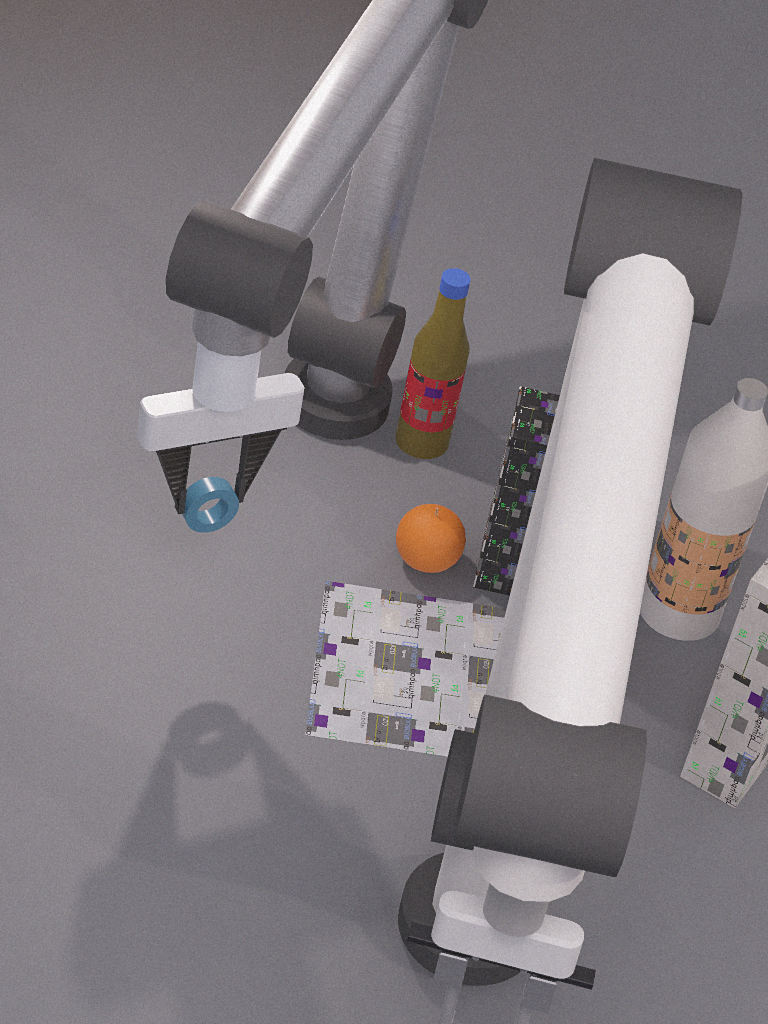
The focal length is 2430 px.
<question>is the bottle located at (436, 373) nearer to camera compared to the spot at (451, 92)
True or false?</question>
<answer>true</answer>
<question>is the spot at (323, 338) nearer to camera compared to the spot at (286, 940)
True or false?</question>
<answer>false</answer>
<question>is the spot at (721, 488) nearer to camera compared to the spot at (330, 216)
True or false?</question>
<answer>true</answer>
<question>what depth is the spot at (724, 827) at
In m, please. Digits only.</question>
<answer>2.34</answer>
